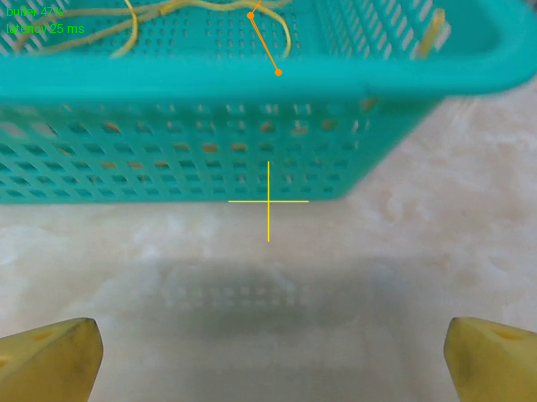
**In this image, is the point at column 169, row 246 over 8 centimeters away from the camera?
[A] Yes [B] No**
[A]

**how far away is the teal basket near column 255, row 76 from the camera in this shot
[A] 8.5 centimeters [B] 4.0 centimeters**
[A]

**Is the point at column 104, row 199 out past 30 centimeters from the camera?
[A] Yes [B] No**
[B]

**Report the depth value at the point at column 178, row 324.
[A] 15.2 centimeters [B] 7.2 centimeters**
[A]

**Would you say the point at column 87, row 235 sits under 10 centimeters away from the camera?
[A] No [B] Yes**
[A]

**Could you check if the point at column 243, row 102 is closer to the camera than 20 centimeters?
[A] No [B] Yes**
[B]

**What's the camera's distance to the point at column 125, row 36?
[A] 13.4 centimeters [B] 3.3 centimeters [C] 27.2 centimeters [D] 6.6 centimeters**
[C]

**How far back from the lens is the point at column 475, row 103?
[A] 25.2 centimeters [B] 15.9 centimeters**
[A]

